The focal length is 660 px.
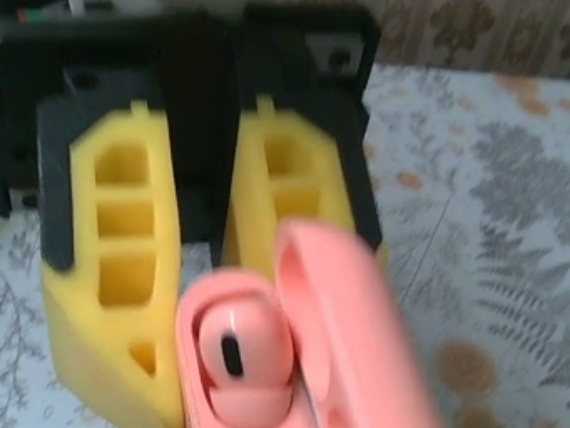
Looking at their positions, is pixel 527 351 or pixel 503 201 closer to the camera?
pixel 527 351

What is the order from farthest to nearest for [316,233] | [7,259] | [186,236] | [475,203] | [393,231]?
[475,203]
[393,231]
[7,259]
[186,236]
[316,233]

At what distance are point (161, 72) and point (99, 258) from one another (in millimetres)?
55

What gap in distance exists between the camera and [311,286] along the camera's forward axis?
9.7 cm

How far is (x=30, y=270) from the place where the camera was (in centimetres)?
41.5

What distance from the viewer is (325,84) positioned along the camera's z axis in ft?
0.568

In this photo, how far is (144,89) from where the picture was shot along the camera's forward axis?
0.446ft

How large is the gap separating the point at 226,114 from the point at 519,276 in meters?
0.367

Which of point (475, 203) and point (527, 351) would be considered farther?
point (475, 203)

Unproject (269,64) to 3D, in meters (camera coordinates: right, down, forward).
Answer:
(-0.004, -0.033, 0.146)

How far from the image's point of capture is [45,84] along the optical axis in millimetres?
144

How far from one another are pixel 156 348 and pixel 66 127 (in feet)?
0.158

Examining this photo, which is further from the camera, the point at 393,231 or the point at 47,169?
the point at 393,231

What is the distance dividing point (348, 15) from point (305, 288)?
92mm

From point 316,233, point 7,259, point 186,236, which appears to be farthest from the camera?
point 7,259

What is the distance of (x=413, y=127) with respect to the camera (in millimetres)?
590

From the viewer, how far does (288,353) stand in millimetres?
103

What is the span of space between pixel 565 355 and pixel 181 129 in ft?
1.138

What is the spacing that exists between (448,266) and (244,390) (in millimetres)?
385

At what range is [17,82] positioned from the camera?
0.464 feet

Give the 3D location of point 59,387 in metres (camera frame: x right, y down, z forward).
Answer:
(-0.127, 0.098, 0.357)

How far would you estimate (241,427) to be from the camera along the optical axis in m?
0.102

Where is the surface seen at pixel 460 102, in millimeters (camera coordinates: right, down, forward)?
(164, -104, 630)
